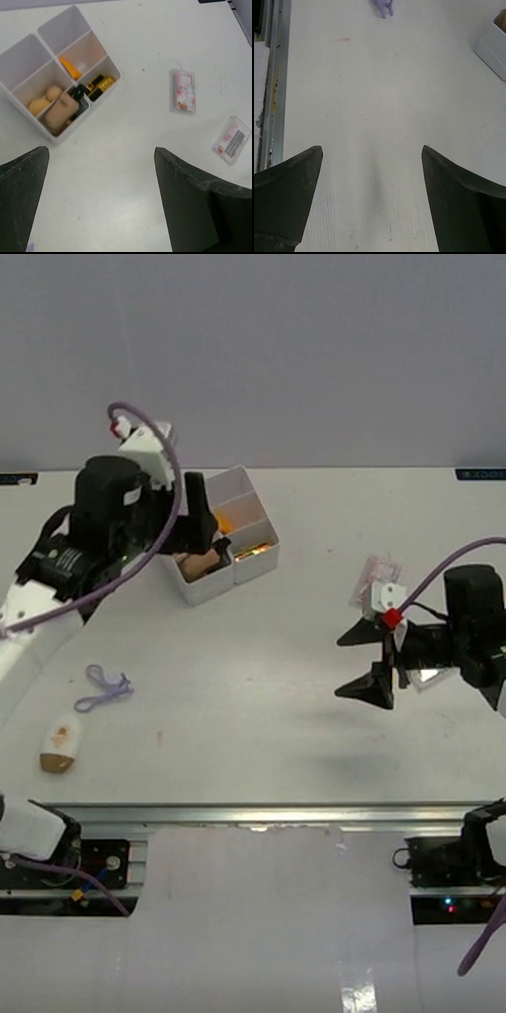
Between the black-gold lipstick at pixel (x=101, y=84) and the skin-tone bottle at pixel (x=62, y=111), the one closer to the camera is the skin-tone bottle.
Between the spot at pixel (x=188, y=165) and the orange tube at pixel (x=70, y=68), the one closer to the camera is the spot at pixel (x=188, y=165).
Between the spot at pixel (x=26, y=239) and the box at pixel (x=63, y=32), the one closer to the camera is the spot at pixel (x=26, y=239).
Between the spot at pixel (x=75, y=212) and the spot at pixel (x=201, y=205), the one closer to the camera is the spot at pixel (x=201, y=205).
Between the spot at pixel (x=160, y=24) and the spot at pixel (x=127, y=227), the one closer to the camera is the spot at pixel (x=127, y=227).
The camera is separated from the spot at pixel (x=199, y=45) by 24.0 inches.
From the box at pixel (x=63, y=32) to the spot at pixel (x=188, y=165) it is 15.0 inches.
